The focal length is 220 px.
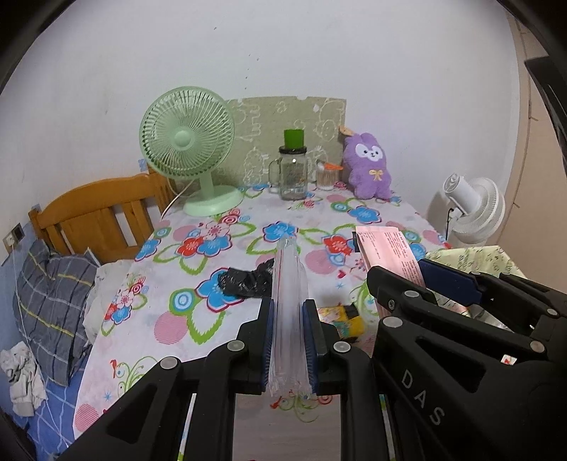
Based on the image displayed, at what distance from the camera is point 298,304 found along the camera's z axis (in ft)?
0.368

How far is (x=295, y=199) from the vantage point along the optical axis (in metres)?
0.570

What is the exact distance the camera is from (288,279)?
12.0cm

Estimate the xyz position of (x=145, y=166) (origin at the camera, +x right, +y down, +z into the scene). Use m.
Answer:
(-0.462, -0.268, 0.571)

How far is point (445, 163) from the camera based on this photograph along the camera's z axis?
0.672 meters

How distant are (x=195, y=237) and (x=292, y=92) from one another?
0.485m

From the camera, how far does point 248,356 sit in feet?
0.246

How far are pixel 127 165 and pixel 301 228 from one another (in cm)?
62.5

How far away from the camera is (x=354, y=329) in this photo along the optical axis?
0.781 ft

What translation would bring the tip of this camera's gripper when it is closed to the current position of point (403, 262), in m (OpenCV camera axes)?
(0.081, -0.024, 0.005)

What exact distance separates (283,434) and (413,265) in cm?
20.0

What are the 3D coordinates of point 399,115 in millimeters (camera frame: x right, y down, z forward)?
(384, -448, 565)

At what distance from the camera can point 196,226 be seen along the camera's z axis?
0.484 metres

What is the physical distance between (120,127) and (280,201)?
0.601 m

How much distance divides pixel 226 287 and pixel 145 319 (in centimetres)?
14.6

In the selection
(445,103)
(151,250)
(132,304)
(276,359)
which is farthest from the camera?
(445,103)

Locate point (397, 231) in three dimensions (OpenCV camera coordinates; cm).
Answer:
(8.7, -1.3, 15.5)

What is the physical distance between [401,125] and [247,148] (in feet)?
1.724

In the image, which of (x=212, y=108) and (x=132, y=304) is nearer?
(x=132, y=304)

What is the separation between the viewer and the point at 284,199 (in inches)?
22.76

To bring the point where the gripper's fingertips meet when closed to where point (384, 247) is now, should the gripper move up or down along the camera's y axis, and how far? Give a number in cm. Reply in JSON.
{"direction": "up", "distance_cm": 3.5}

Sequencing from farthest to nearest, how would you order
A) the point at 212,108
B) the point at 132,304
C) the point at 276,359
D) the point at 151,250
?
the point at 151,250
the point at 212,108
the point at 132,304
the point at 276,359

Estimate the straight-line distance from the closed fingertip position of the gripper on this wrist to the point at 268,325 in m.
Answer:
0.038

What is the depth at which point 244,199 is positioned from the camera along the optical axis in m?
0.590

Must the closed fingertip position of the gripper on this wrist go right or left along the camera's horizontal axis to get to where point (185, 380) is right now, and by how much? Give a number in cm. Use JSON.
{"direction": "left", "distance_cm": 3.6}

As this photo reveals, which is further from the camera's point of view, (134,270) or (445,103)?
(445,103)

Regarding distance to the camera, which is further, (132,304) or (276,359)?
(132,304)
